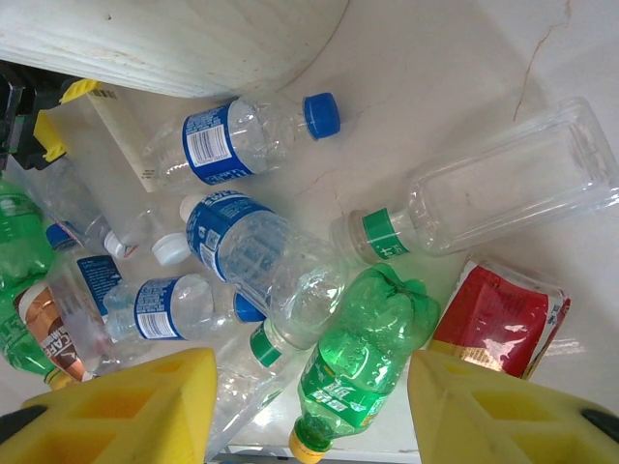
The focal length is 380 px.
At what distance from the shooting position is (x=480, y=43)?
245 mm

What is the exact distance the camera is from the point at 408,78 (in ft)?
0.87

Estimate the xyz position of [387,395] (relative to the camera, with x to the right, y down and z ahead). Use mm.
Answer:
(53, 108, 250)

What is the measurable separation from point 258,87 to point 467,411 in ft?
0.82

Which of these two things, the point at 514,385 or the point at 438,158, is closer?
the point at 514,385

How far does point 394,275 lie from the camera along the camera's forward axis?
25.5 centimetres

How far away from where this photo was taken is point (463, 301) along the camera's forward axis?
0.706ft

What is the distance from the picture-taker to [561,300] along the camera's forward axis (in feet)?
0.65

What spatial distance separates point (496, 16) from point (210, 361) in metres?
0.27

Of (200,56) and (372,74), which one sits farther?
(372,74)

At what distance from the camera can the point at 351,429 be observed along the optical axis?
0.835 ft

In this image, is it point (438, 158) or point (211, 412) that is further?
point (438, 158)

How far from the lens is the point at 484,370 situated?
0.08 metres

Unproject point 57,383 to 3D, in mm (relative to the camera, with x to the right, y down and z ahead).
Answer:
(-276, 167, 415)

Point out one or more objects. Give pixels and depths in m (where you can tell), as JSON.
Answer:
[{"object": "green bottle", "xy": [371, 359], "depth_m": 0.239}, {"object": "green band", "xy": [385, 233]}, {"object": "crushed red bottle", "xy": [504, 319], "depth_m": 0.203}]

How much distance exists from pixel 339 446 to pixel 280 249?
0.602 feet

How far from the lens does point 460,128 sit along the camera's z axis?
25.5 cm

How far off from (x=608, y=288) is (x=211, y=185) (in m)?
0.29
